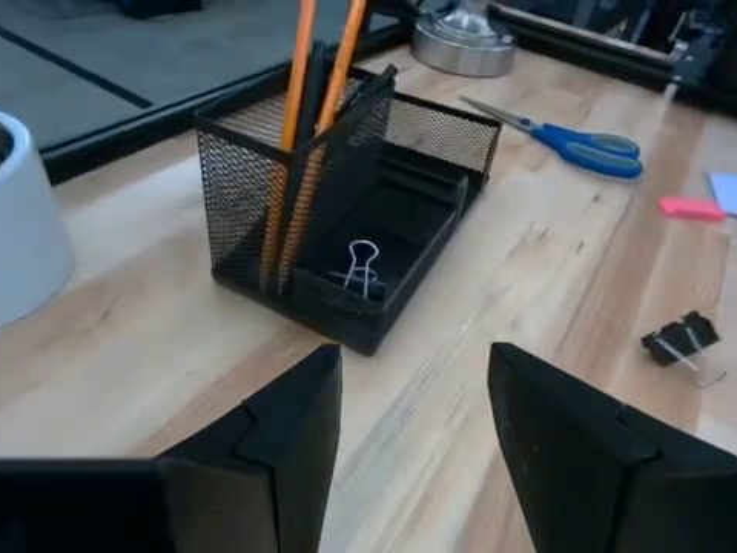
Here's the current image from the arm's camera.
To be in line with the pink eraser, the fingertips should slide 24.0 centimeters right.
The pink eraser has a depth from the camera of 40.1 centimeters.
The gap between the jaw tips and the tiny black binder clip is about 22.5 centimeters.
